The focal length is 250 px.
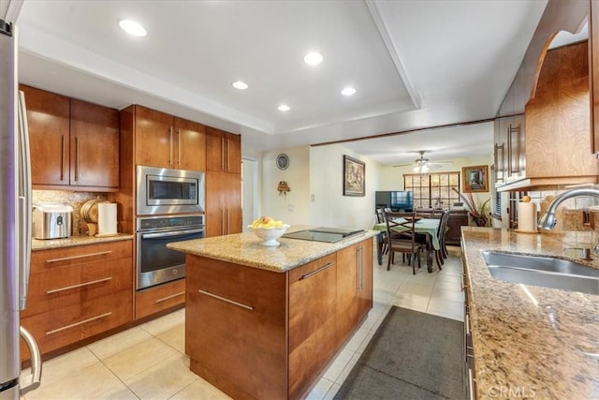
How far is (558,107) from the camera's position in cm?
142

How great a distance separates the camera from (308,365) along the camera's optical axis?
4.91 ft

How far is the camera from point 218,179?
3256mm

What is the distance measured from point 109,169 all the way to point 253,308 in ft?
7.02

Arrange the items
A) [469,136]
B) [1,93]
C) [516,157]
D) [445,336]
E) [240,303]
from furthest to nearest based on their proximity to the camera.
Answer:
[469,136], [445,336], [516,157], [240,303], [1,93]

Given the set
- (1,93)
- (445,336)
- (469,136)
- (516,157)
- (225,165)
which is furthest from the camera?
(469,136)

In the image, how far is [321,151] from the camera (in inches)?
190

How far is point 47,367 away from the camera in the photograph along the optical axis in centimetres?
182

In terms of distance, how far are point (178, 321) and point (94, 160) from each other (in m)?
1.74

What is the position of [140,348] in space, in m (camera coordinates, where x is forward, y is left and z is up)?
(2.07, 1.30, -1.21)

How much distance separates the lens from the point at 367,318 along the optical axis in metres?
2.50

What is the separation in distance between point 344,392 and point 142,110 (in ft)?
9.53

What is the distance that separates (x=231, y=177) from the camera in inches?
136

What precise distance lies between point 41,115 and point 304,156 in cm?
335

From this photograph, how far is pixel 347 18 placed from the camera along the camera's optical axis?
4.87 ft

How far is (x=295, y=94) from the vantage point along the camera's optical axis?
2564mm

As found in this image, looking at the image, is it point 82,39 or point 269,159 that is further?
point 269,159

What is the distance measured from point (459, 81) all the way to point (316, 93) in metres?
1.24

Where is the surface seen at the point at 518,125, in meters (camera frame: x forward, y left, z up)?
(1.77, -1.52, 0.51)

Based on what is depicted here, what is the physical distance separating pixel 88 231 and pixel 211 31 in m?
2.23

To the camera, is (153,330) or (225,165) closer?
(153,330)

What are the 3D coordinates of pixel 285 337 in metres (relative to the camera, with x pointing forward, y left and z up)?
(1.31, 0.07, -0.71)

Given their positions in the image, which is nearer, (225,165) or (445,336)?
(445,336)
